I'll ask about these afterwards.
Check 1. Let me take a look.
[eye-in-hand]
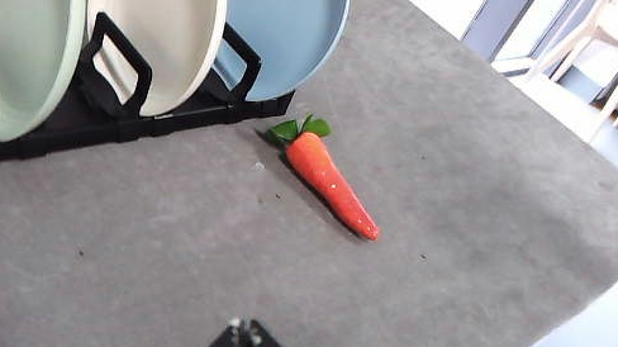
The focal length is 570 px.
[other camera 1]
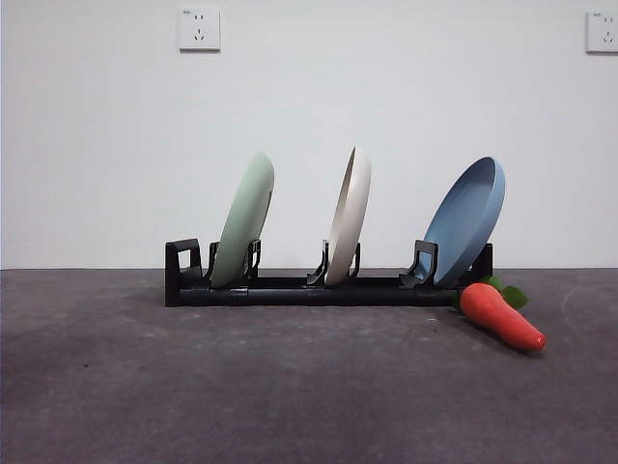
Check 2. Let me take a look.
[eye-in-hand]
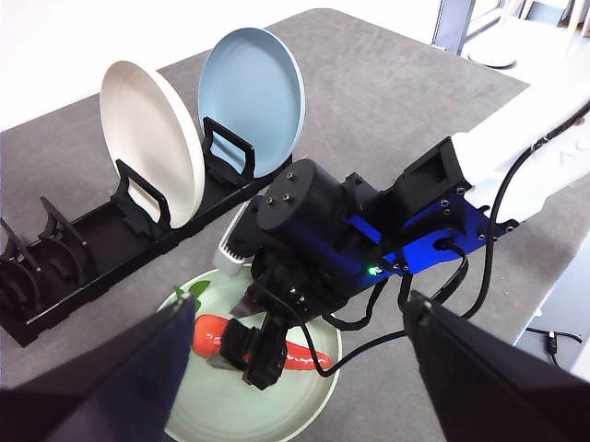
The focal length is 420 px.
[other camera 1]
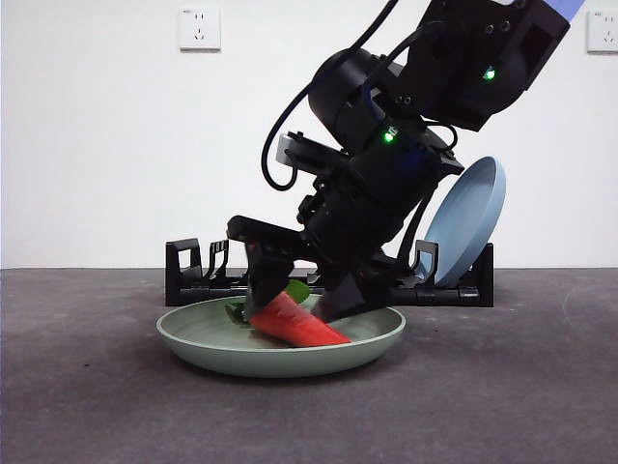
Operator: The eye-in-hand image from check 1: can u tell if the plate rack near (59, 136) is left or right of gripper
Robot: Compared with the jaws, the plate rack near (59, 136) is off to the left.
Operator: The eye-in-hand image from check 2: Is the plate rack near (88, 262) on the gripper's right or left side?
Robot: To center on the plate rack near (88, 262), the arm must translate left.
